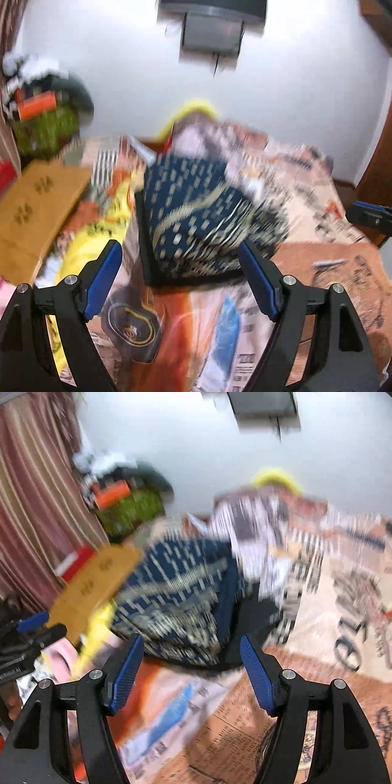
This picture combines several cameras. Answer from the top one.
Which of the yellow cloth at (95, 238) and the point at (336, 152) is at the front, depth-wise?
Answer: yellow cloth at (95, 238)
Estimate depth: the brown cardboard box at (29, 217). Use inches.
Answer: 15.0
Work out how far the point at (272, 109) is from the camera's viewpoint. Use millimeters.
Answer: 1339
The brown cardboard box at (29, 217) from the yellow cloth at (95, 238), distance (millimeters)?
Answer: 308
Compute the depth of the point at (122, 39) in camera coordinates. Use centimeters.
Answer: 91.4
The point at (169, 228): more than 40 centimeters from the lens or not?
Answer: nope
